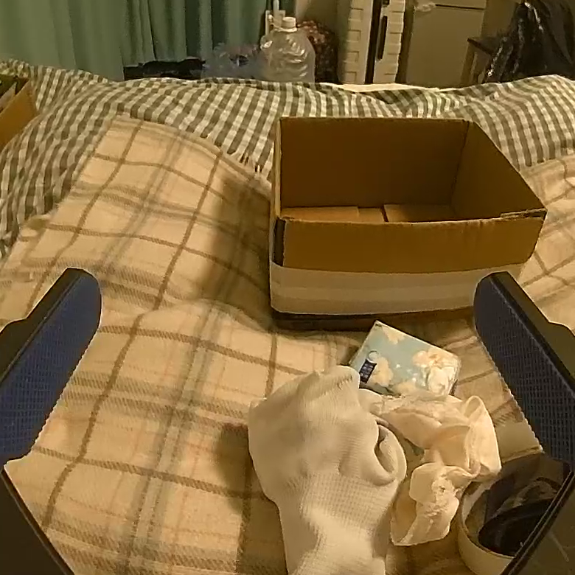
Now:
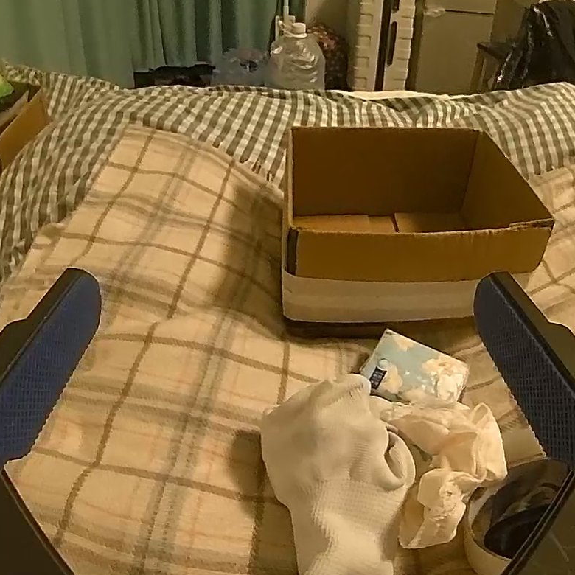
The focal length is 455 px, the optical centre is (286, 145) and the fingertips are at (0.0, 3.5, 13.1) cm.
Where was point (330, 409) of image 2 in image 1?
[318, 402]
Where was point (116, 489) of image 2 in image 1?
[100, 484]
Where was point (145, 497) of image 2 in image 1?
[129, 493]
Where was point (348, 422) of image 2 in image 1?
[336, 415]
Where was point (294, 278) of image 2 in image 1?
[282, 269]
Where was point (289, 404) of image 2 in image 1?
[276, 397]
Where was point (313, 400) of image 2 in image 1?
[301, 393]
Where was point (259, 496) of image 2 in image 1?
[247, 491]
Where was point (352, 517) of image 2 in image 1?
[342, 513]
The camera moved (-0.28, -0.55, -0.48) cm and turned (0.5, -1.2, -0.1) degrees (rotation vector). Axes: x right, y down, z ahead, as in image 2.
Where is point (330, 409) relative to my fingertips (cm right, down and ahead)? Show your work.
In image 1: (318, 402)
Lens distortion: too large to triangulate
Depth: about 18.9 cm
Right of the camera: about 2.1 cm
Down from the camera: about 12.5 cm
From the fingertips = (right, down, depth) - fingertips = (2.1, 12.5, 18.9) - (0.0, 3.5, 13.1) = (2.1, 9.0, 5.8) cm
Between the fingers? no
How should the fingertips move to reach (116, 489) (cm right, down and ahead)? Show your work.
In image 1: (100, 484)
Lens distortion: too large to triangulate
Depth: about 16.8 cm
Right of the camera: about -8.6 cm
Down from the camera: about 17.3 cm
From the fingertips = (right, down, depth) - fingertips = (-8.6, 17.3, 16.8) - (0.0, 3.5, 13.1) = (-8.6, 13.8, 3.7) cm
Between the fingers? no
